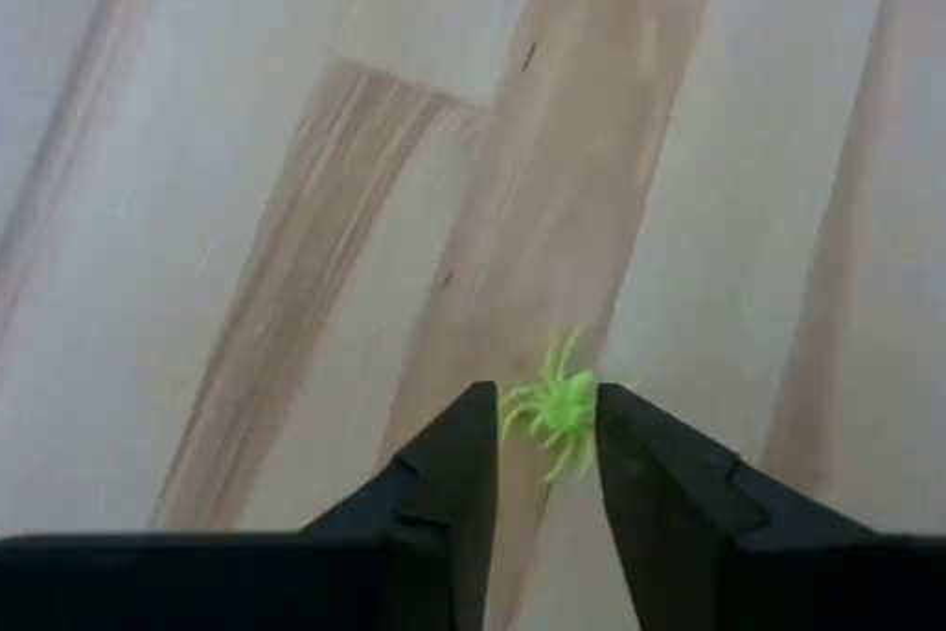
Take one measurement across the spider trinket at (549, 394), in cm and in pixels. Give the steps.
Actual span ≈ 3.4 cm
Edge pixels: (549, 337), (549, 482)
Apparent span = 482 - 337 = 145 px
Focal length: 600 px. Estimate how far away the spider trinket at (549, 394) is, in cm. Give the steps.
Distance from the camera = focal length * actual span / apparent span = 600 * 3.4 / 145 = 14.1 cm
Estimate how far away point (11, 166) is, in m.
0.141
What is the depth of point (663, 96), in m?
0.148
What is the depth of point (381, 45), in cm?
14.7
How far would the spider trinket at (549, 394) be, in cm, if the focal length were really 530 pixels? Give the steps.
Distance from the camera = focal length * actual span / apparent span = 530 * 3.4 / 145 = 12.4 cm
